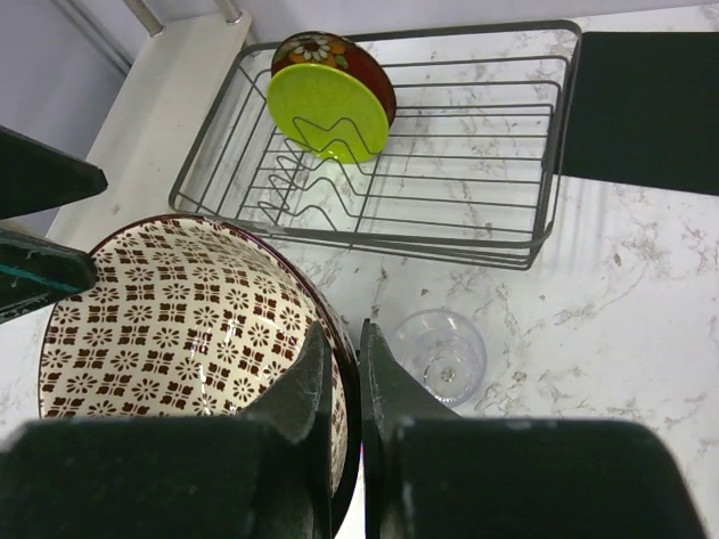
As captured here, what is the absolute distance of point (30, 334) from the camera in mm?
639

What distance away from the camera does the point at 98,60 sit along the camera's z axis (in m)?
0.83

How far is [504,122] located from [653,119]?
156mm

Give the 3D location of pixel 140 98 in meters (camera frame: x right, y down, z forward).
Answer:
(-0.341, -0.266, 0.686)

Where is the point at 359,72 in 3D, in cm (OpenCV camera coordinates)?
(0.0, -20.7, 46.7)

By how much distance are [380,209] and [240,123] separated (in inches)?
11.62

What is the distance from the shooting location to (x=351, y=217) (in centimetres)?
55.1

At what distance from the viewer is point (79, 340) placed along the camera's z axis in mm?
154

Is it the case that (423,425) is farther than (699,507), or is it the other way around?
(699,507)

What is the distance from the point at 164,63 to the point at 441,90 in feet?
1.46

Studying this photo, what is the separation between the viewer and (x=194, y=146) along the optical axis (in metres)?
0.52

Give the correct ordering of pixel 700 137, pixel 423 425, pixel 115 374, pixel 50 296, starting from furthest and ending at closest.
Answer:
pixel 700 137, pixel 115 374, pixel 50 296, pixel 423 425

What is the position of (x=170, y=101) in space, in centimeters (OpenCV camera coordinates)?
(-28.2, -25.0, 65.7)

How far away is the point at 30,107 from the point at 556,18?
824 millimetres

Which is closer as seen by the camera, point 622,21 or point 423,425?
point 423,425

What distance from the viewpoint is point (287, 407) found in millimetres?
80

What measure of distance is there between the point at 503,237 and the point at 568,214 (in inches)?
2.76

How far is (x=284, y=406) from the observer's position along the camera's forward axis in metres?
0.08

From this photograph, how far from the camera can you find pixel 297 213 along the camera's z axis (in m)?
0.58

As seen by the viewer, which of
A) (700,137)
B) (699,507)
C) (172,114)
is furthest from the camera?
(172,114)

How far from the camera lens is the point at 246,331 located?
175mm

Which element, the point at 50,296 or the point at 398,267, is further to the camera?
the point at 398,267

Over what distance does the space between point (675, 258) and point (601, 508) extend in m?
0.48
